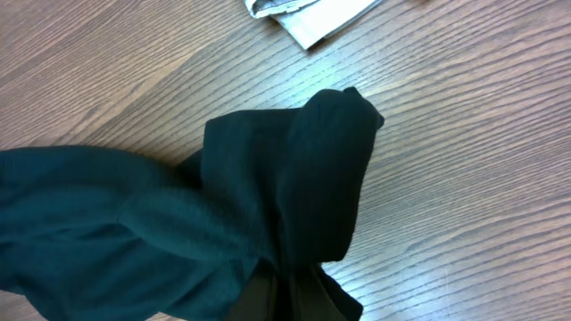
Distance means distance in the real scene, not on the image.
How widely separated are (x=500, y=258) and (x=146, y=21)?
462 mm

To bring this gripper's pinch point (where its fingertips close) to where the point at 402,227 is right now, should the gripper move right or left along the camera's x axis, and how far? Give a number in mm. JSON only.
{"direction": "right", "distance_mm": 127}

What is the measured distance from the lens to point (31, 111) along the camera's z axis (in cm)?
38.0

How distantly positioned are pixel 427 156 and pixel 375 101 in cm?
7.7

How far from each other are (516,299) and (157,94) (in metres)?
0.446

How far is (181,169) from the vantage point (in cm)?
33.8

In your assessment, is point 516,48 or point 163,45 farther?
point 163,45

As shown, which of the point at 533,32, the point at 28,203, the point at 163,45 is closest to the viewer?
the point at 533,32

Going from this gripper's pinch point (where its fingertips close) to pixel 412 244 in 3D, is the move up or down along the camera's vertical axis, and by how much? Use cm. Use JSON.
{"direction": "down", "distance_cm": 5.6}

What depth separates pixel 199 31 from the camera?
0.326 m

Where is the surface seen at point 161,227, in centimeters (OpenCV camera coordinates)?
(-12.6, 7.2, 30.1)

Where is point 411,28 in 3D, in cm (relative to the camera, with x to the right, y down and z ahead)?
(12.7, -12.9, 28.4)

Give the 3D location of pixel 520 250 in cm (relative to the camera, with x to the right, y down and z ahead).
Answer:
(23.6, 9.0, 28.5)

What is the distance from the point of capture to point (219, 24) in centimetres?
32.0

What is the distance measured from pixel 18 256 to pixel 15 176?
0.111 metres

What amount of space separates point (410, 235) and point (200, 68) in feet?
0.969

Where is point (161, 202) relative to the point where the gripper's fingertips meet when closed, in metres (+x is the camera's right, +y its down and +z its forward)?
(-0.126, 0.011, 0.206)

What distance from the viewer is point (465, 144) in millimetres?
285

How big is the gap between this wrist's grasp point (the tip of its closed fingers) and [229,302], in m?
0.282

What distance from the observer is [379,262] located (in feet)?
1.025

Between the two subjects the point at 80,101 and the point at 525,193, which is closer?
the point at 525,193

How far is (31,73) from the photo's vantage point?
0.374m

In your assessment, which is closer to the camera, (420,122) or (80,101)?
(420,122)

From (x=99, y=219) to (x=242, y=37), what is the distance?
270mm

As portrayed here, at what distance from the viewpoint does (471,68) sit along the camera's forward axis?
27.8 cm

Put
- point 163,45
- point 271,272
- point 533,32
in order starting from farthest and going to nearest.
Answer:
point 163,45, point 533,32, point 271,272

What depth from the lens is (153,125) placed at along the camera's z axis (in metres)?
0.348
